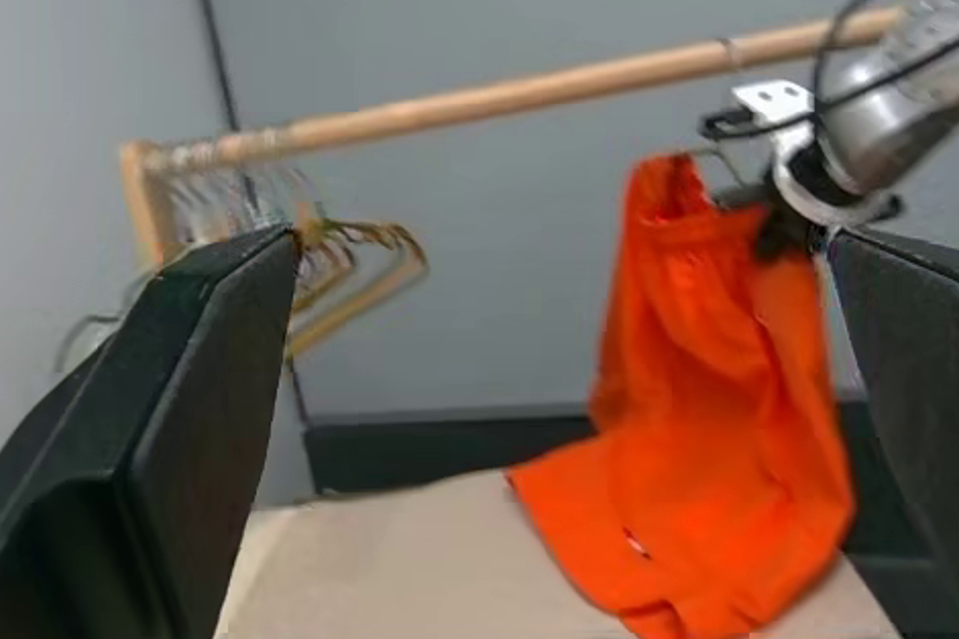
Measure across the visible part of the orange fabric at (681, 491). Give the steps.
Actual span ≈ 23.9 cm
Endpoints: (627, 625), (776, 263)
Apparent span = sqrt((776 - 627)^2 + (625 - 263)^2) = 391 px
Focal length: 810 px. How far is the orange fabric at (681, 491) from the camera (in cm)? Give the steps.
Depth = focal length * actual span / apparent span = 810 * 23.9 / 391 = 49.5 cm
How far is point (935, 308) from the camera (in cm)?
8.2
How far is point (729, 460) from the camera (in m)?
0.54
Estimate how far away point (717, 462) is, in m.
0.54
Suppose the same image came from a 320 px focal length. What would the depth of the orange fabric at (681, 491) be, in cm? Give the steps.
Depth = focal length * actual span / apparent span = 320 * 23.9 / 391 = 19.6 cm
